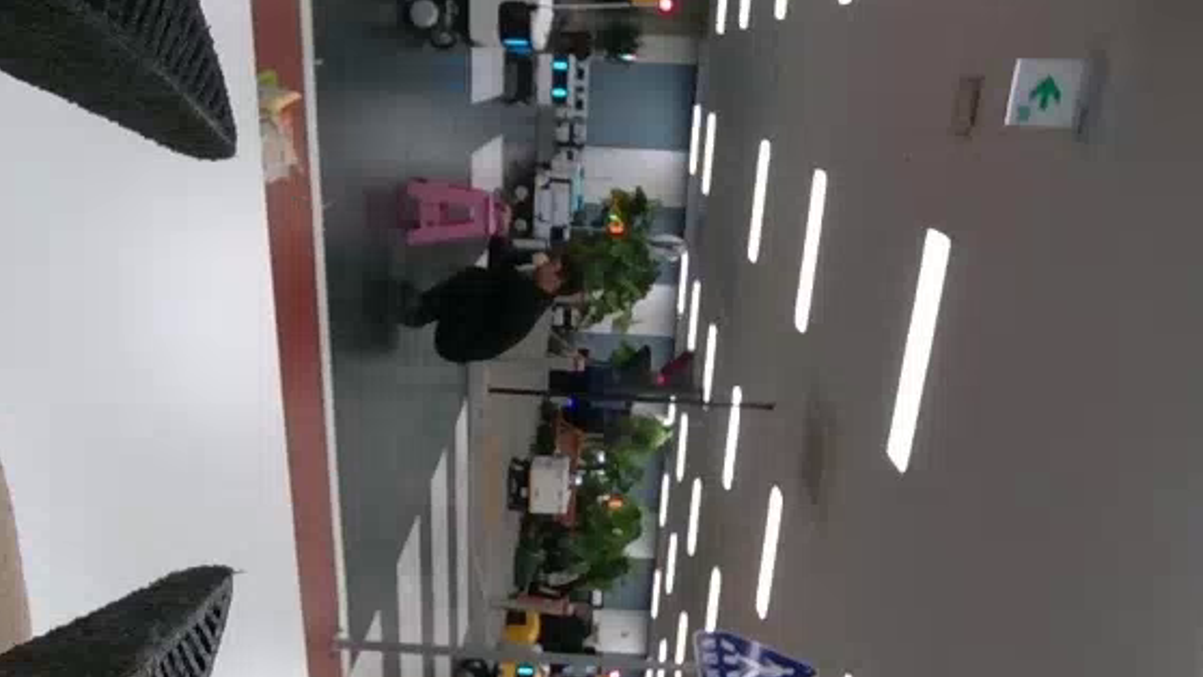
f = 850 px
Q1. Pick the item nearer the photo's left edge: the white sign at (x=1048, y=87) or the blue sign at (x=747, y=675)?
A1. The blue sign.

Q2. Which word wrongly describes where the white sign at (x=1048, y=87) is relative to the blue sign at (x=747, y=675), left or right?
A2. Left.

Q3. Rotate this image 180 degrees: would the white sign at (x=1048, y=87) then appear higher than the blue sign at (x=747, y=675)?
A3. No.

